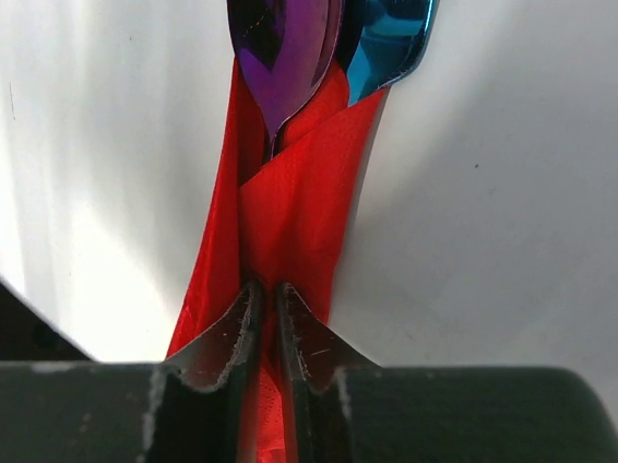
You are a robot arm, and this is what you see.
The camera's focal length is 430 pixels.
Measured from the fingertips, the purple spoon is 8.4 centimetres away.
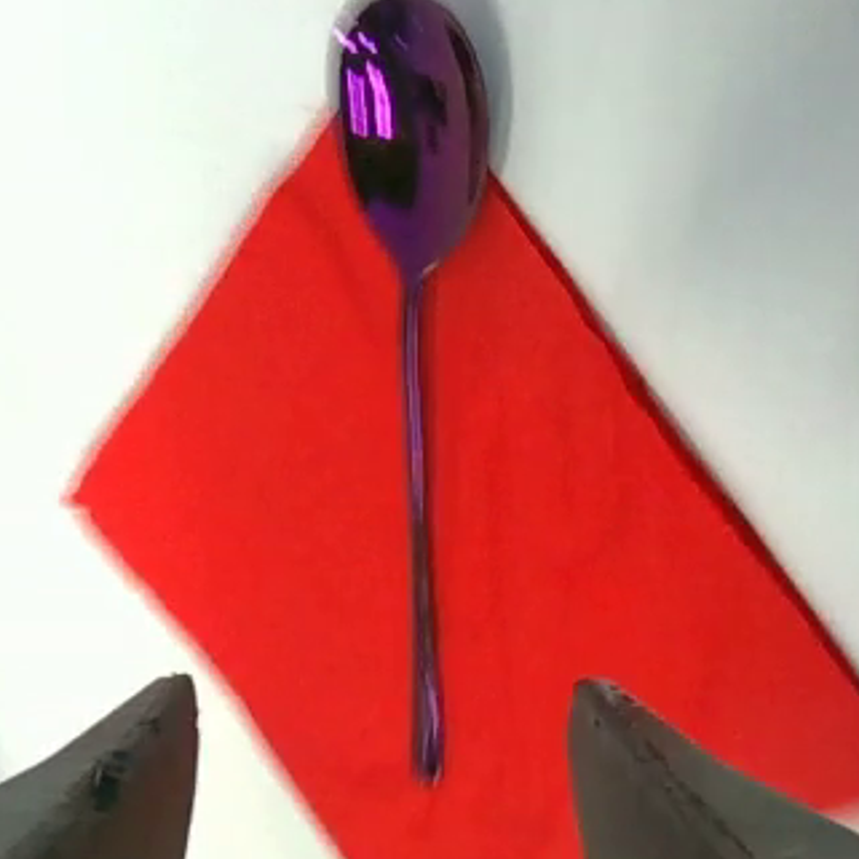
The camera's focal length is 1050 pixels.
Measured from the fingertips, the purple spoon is 12.3 centimetres away.
